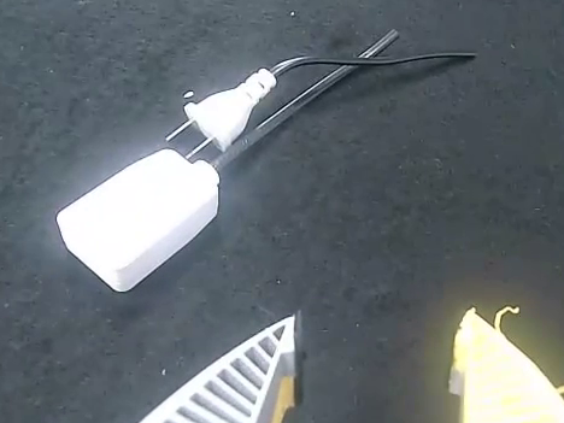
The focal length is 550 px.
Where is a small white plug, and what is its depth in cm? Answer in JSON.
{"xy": [219, 116], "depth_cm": 22.9}
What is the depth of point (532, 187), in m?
0.27
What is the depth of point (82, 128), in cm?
22.9
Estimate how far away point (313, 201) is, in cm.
23.5
